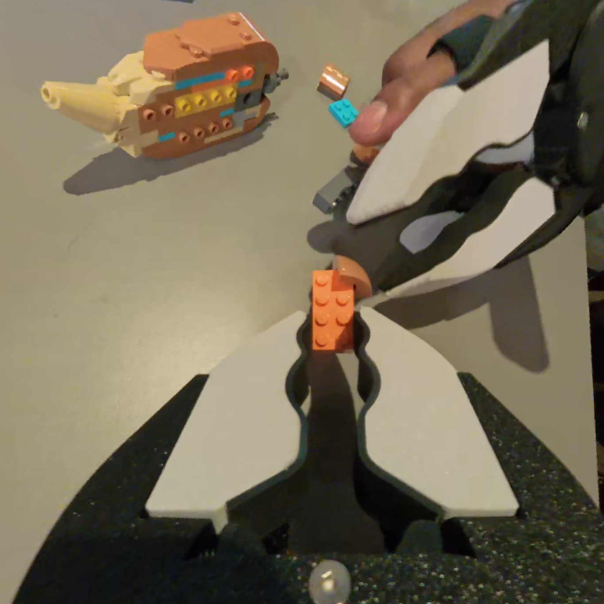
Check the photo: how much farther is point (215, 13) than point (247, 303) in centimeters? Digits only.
7.5

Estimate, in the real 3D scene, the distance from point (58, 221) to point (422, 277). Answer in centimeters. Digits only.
14.8

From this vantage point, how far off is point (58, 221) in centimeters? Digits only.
15.6

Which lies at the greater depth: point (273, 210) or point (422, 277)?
point (273, 210)

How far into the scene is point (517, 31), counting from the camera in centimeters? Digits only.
12.6

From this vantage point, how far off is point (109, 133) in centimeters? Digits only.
15.3

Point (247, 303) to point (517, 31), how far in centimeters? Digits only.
14.0

